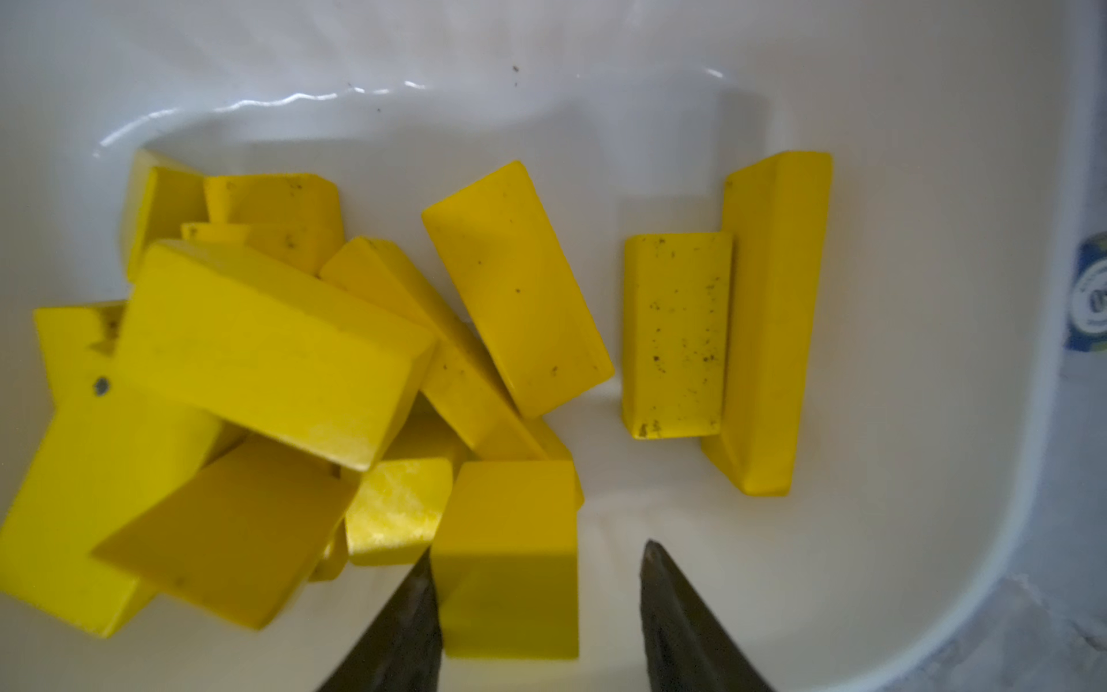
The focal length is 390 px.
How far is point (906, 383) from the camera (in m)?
0.098
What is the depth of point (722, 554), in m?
0.119
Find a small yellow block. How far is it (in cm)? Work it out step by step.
Pixel: (506, 556)
Edges: (431, 556), (577, 560)
Span in pixels = √((577 − 431)² + (560 − 556)²) = 146 px
Physical span ≈ 2.9 cm
Distance from the camera = focal length × physical span ÷ span in pixels = 390 × 2.9 ÷ 146 = 7.7 cm
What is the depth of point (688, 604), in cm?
7.3
